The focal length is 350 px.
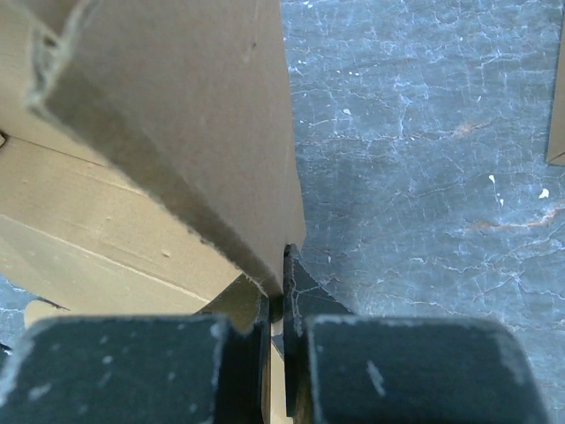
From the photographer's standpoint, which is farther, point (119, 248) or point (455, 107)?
point (455, 107)

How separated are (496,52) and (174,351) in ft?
1.45

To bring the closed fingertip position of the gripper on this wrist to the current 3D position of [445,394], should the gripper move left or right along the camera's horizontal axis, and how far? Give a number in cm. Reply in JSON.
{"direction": "right", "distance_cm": 1.6}

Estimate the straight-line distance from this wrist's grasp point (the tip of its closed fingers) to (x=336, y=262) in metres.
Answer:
0.21

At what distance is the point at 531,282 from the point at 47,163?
1.376 ft

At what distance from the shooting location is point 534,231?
1.052ft

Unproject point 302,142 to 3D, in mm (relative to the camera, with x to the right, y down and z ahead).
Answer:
(22, -77, 379)

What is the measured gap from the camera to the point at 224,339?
33 millimetres

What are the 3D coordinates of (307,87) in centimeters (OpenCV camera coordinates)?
(2.9, -14.3, 39.1)

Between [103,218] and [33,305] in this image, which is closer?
[103,218]

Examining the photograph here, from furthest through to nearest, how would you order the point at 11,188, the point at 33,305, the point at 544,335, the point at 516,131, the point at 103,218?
the point at 33,305 → the point at 516,131 → the point at 544,335 → the point at 11,188 → the point at 103,218

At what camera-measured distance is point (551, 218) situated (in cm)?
32.0

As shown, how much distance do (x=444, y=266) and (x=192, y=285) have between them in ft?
0.80

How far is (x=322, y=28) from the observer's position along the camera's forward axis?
1.316 ft

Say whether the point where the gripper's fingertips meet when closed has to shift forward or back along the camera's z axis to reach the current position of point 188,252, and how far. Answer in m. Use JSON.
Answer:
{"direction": "forward", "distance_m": 0.061}

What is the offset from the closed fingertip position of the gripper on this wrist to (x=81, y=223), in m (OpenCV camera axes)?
(-0.131, -0.010, 0.077)

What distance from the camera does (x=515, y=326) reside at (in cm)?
31.0

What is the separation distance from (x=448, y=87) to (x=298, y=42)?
0.573ft

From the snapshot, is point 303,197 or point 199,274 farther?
point 303,197

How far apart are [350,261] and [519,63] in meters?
0.27

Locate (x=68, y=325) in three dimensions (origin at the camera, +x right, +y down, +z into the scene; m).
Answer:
(-0.021, 0.011, 0.034)

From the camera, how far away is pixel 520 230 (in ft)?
1.06

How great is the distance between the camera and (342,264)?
0.35 metres

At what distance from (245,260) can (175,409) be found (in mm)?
58

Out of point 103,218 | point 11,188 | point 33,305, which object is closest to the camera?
point 103,218

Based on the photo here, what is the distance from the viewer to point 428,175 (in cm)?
34.8

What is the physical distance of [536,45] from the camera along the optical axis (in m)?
0.35
